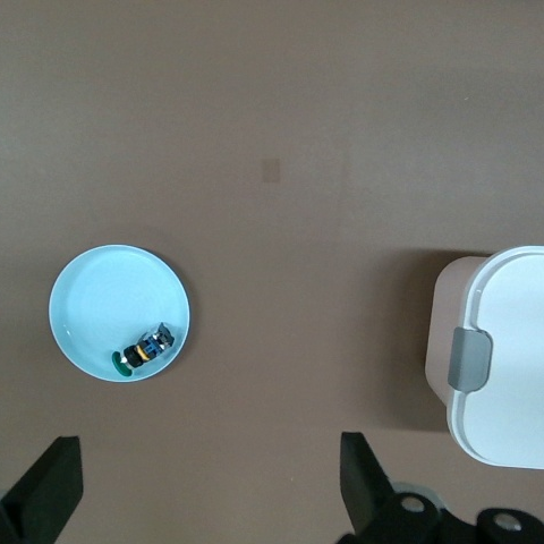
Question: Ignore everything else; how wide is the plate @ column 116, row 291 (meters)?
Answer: I'd put it at 0.184 m.

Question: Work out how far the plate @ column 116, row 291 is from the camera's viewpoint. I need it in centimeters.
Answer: Maybe 58.6 cm.

